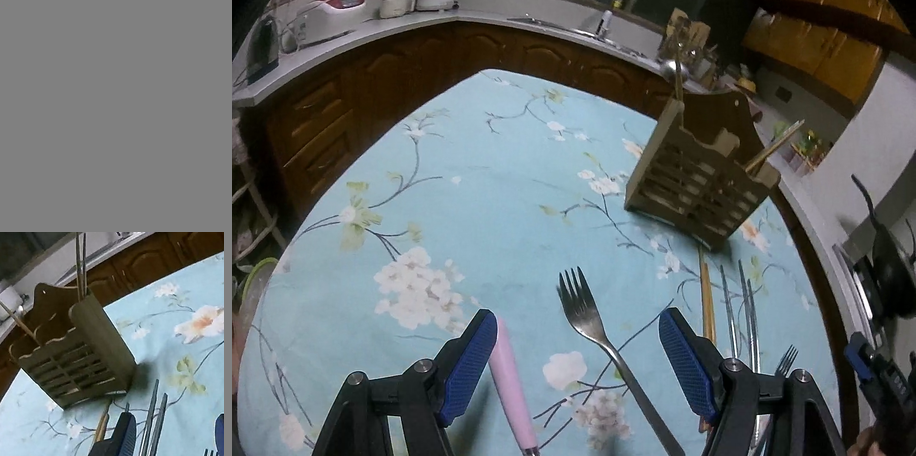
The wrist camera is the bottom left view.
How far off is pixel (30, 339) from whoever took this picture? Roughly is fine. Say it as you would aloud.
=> Forty centimetres.
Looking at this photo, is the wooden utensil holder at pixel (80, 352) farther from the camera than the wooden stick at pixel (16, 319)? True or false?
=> False.
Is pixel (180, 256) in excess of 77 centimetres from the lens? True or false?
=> True.
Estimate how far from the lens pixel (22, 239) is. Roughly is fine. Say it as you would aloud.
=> Two hundred sixteen centimetres.
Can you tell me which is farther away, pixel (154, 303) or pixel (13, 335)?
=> Pixel (13, 335).
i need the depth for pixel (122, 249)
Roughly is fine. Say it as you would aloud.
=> One hundred thirty-six centimetres.
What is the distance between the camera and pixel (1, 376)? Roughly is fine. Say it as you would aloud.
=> One hundred thirty-five centimetres.
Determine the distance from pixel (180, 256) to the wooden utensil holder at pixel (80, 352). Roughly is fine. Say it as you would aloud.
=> One hundred nineteen centimetres.
